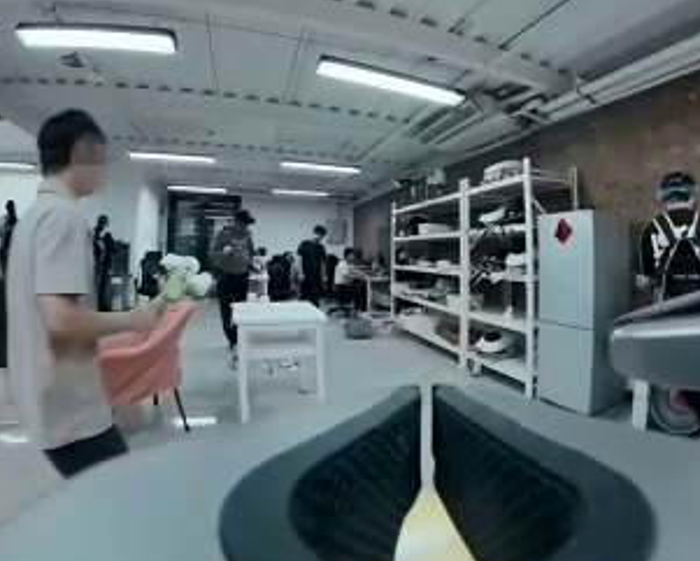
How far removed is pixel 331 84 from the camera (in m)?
3.222

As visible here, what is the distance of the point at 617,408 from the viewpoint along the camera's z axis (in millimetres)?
2120

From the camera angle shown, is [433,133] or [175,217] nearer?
[433,133]

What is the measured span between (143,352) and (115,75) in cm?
282.4

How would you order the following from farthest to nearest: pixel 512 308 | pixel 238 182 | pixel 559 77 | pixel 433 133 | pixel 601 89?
pixel 238 182 → pixel 433 133 → pixel 512 308 → pixel 559 77 → pixel 601 89

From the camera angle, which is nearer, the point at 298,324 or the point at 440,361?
the point at 298,324

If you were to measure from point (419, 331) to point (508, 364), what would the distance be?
165.5cm

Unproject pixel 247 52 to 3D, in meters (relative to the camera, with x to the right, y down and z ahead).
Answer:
(-0.960, -1.896, 2.645)

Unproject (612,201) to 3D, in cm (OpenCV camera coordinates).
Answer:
(214.3, -59.4, 231.6)

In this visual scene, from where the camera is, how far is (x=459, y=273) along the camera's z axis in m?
3.601

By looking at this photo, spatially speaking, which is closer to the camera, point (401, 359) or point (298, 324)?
point (298, 324)

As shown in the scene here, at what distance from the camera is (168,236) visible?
6401mm

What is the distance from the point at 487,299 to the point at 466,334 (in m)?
0.595

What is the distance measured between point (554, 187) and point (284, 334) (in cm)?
266.5

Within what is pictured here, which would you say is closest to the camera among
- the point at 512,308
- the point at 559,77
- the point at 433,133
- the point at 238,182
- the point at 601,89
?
the point at 601,89

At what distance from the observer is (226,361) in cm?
393.9

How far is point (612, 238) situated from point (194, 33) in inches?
142.00

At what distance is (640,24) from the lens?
152.3cm

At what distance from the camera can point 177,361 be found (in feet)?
7.868

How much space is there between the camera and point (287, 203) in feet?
21.291

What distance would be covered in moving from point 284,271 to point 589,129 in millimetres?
5282

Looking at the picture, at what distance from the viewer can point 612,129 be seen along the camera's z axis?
2.207 m

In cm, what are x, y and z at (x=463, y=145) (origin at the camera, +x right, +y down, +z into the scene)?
(138.6, -167.0, 396.7)
